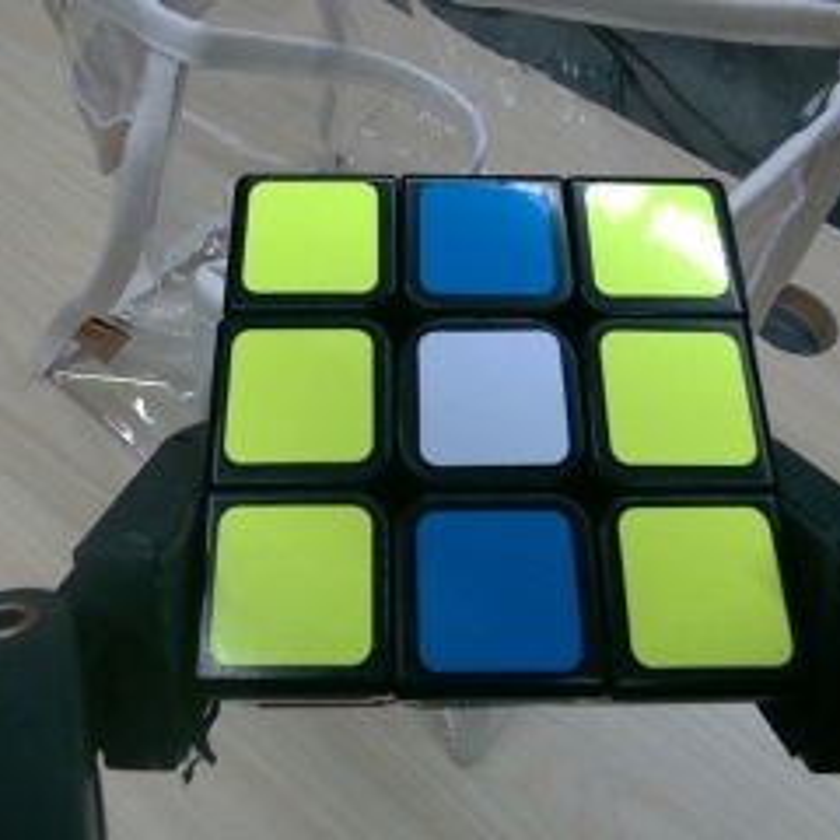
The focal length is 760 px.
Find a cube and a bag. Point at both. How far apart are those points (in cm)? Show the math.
Cube: at (491, 425), depth ~ 8.1 cm
Bag: at (159, 134), depth ~ 19.7 cm
Difference in the image plane ~ 10.4 cm
Depth difference = 19.7 - 8.1 = 11.6 cm
Distance = sqrt(difference in the image plane**2 + depth difference**2) = sqrt(10.4**2 + 11.6**2) = 15.6 cm
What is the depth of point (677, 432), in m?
0.08
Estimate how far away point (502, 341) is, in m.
0.09
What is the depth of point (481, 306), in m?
0.09
